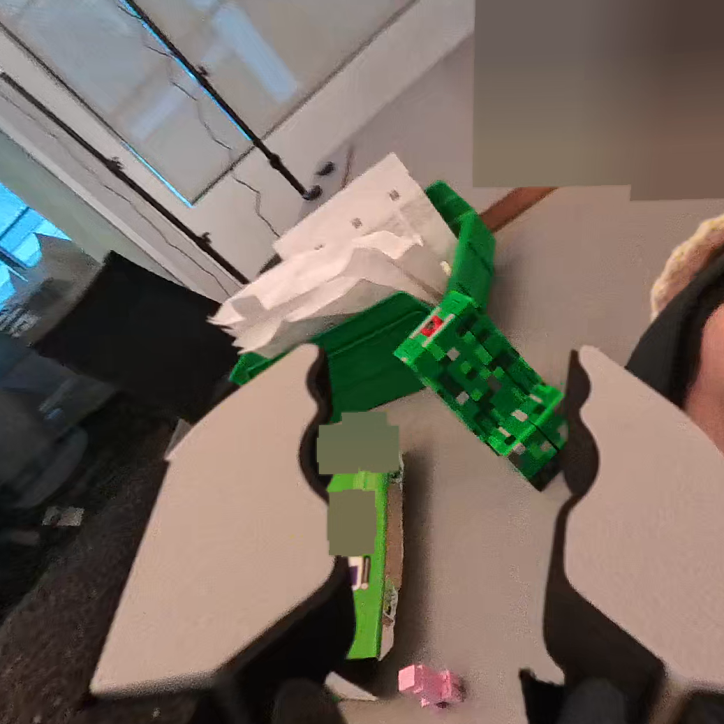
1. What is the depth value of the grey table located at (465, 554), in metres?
0.433
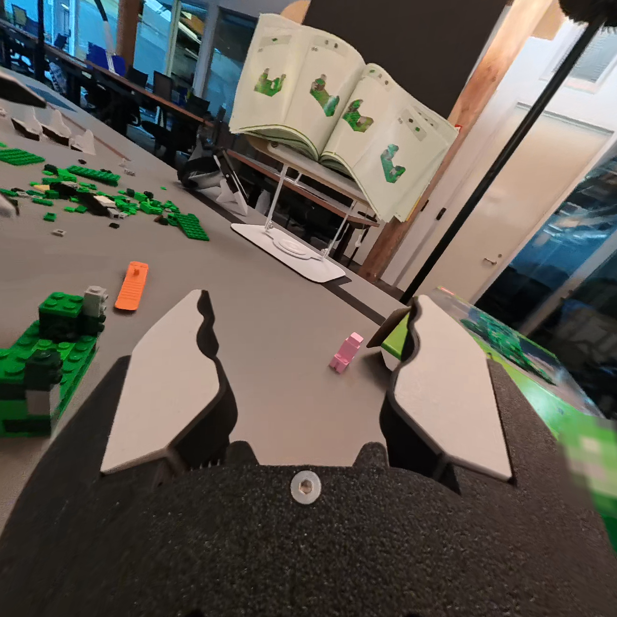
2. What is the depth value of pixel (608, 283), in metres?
2.788
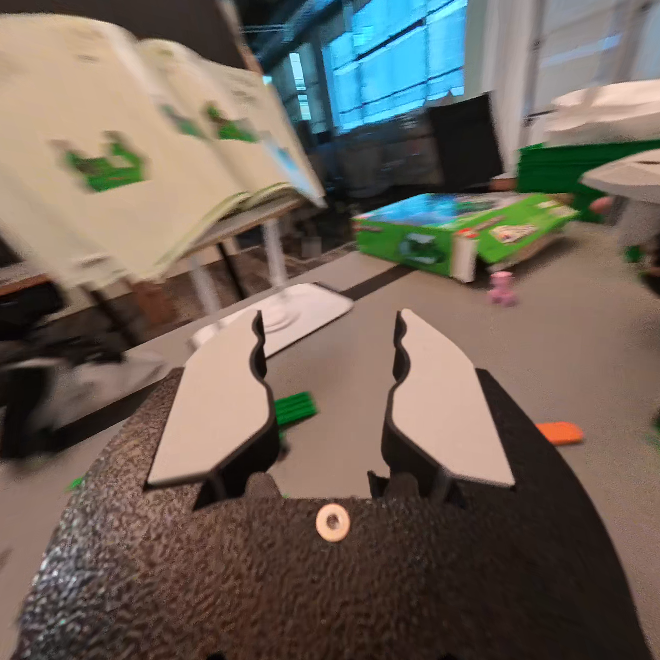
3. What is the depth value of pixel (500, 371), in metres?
0.272
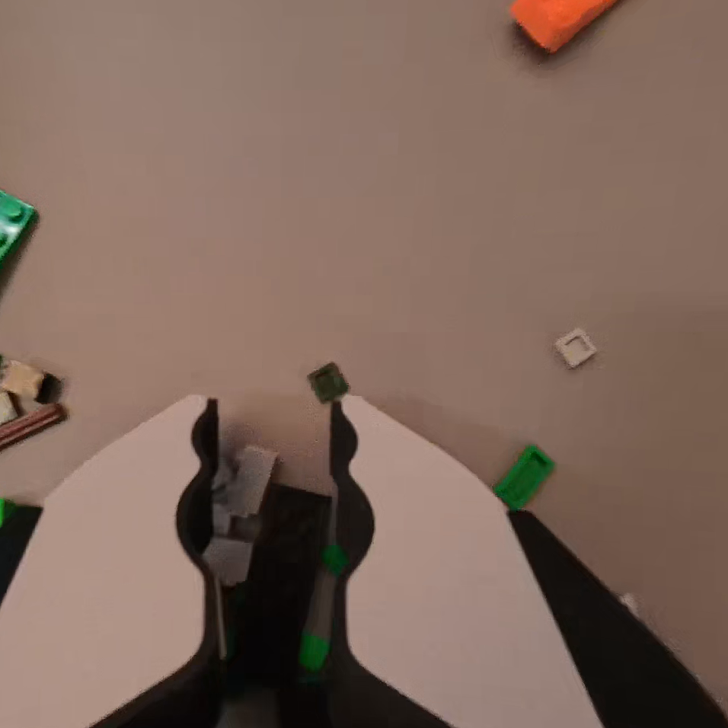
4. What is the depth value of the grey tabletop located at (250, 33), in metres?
0.181
